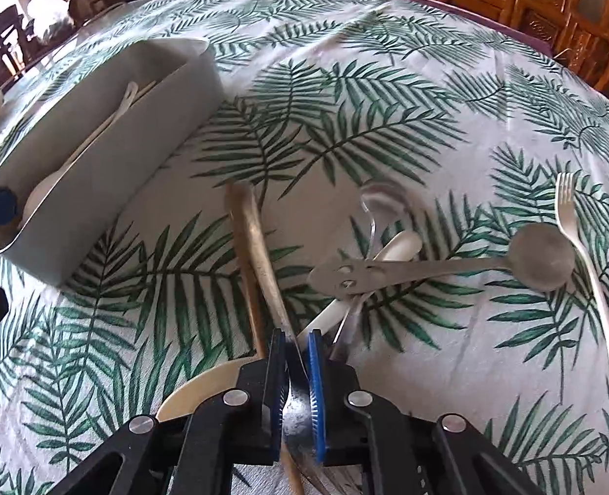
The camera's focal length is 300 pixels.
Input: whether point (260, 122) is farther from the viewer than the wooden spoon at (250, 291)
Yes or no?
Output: Yes
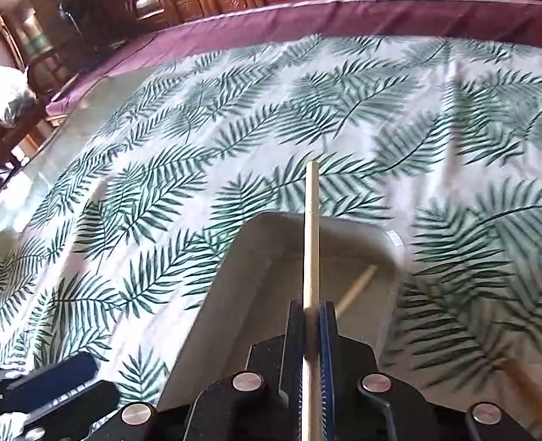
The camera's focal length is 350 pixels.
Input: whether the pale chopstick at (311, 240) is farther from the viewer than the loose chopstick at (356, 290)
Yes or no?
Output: No
